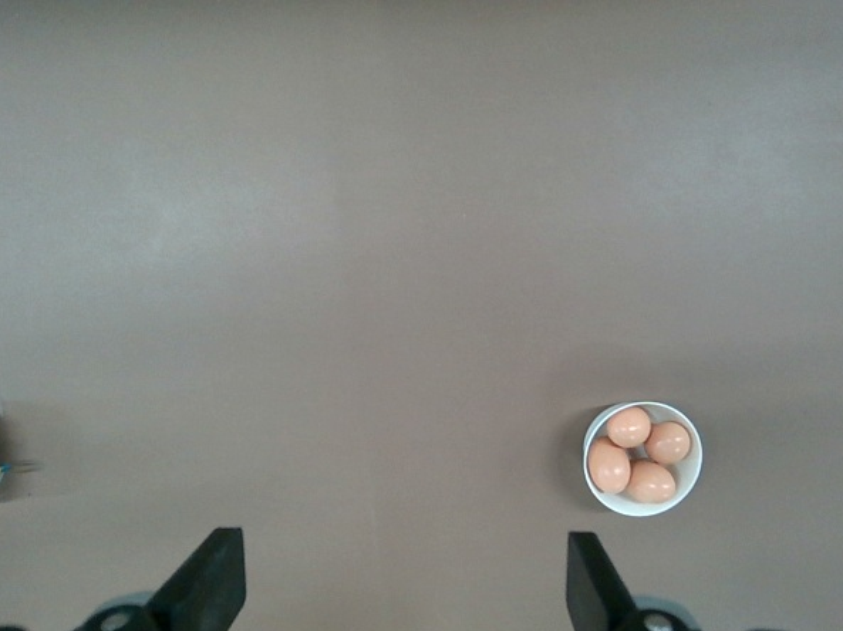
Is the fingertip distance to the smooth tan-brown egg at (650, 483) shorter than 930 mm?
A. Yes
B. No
A. Yes
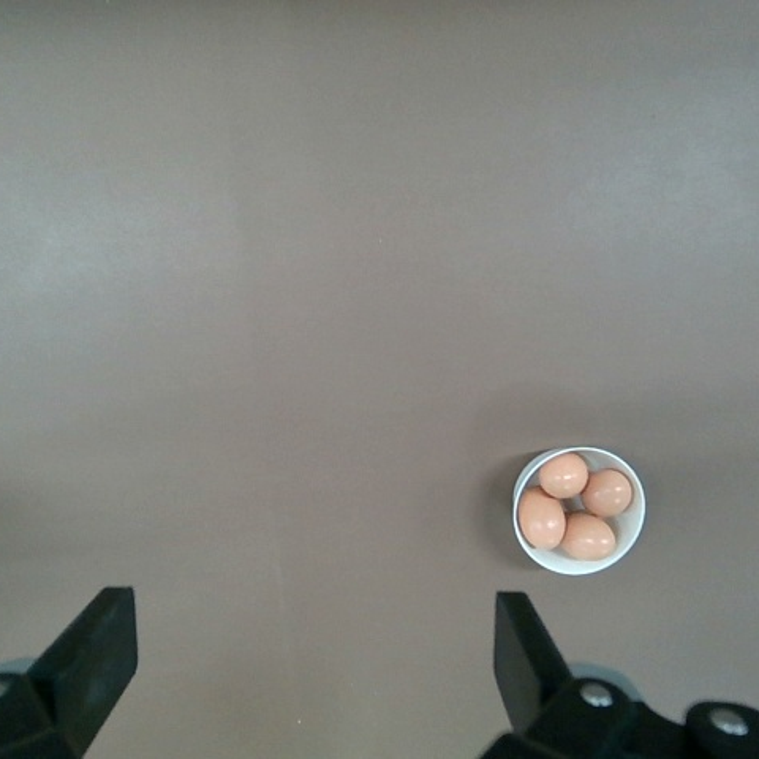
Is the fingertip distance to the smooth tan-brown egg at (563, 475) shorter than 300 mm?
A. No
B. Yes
A. No
